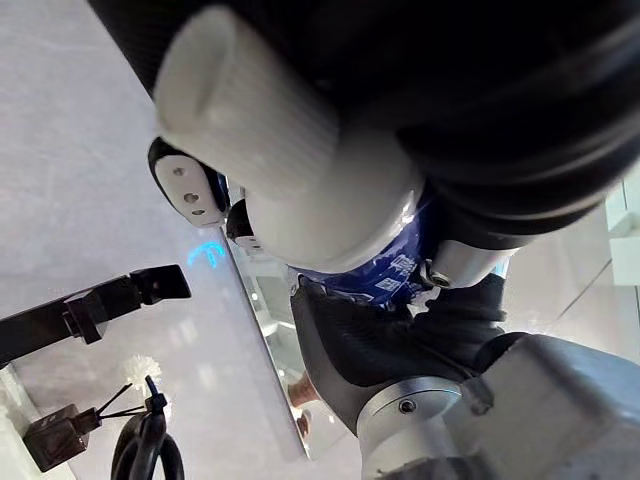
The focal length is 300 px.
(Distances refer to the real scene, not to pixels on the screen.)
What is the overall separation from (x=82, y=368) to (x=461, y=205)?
0.449 meters

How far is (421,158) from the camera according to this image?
63 millimetres

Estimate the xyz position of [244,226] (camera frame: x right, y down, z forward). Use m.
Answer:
(-0.036, -0.010, 0.129)

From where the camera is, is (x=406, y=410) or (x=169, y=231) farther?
(x=169, y=231)

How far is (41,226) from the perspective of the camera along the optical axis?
1.104 ft

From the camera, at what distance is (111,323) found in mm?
371

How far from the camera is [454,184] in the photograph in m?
0.064

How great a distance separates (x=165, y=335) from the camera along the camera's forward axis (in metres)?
0.402

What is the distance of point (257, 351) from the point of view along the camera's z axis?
470 mm

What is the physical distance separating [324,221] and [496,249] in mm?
58

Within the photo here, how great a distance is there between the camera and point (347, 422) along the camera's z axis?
115 mm

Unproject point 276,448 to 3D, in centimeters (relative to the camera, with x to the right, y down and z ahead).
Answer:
(-8.1, 31.4, 47.8)

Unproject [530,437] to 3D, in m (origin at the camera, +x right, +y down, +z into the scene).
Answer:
(0.044, 0.041, 0.065)

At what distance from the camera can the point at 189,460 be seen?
0.408 metres

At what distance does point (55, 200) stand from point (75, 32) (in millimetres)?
201

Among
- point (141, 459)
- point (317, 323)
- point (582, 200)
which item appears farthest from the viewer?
point (141, 459)

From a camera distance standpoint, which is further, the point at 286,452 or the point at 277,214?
the point at 286,452

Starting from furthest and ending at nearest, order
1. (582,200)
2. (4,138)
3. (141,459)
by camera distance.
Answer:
(4,138) → (141,459) → (582,200)

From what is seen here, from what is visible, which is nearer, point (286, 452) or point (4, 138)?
point (4, 138)

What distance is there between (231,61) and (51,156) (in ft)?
1.393

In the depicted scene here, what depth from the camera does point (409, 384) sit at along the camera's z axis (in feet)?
0.352

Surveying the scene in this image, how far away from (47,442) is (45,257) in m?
0.189

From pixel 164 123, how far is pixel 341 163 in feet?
0.123
